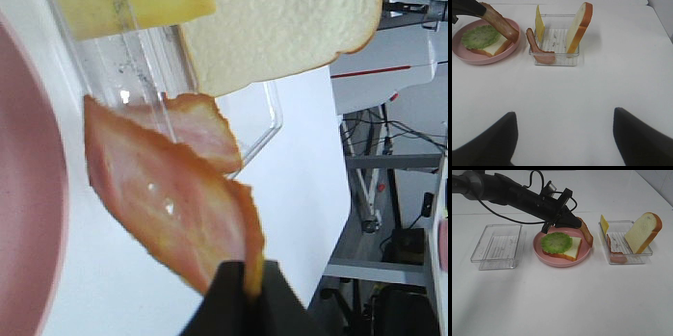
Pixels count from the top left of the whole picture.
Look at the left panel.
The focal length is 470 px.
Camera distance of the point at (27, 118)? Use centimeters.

19.8 cm

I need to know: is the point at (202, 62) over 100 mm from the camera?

Yes

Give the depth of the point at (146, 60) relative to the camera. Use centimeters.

22.5 cm

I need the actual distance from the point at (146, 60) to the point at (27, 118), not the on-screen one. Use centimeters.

5.9 cm

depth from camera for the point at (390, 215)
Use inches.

151.4 in

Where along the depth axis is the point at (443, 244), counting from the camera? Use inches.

68.3 in

